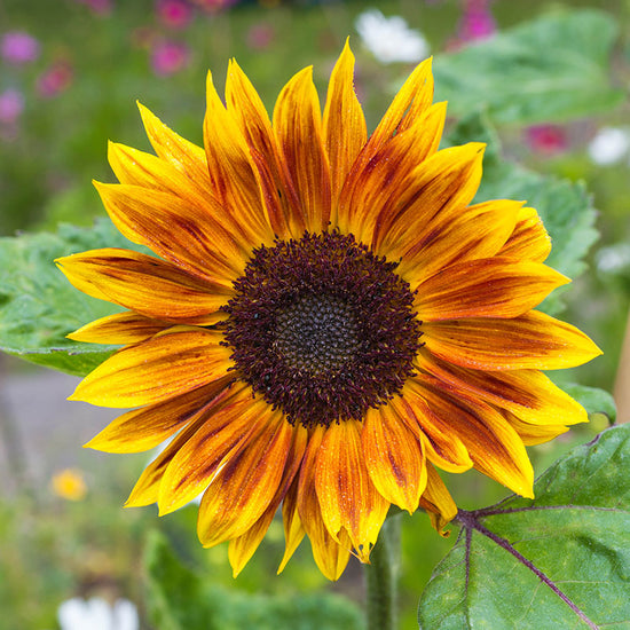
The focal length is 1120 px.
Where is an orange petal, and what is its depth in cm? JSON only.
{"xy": [510, 343], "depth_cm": 28.7}
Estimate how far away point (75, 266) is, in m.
0.29
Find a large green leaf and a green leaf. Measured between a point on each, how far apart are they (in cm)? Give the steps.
Large green leaf: pixel (535, 70), depth ≈ 51.9 cm
Green leaf: pixel (541, 196), depth ≈ 36.2 cm
Difference in the image plane ≈ 8.0 cm
Depth difference = 51.9 - 36.2 = 15.7 cm
Total distance = sqrt(difference in the image plane^2 + depth difference^2) = sqrt(8.0^2 + 15.7^2) = 17.6 cm
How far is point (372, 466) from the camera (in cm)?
29.2
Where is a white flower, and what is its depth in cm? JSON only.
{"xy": [391, 38], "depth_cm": 78.9}
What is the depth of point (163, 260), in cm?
30.0
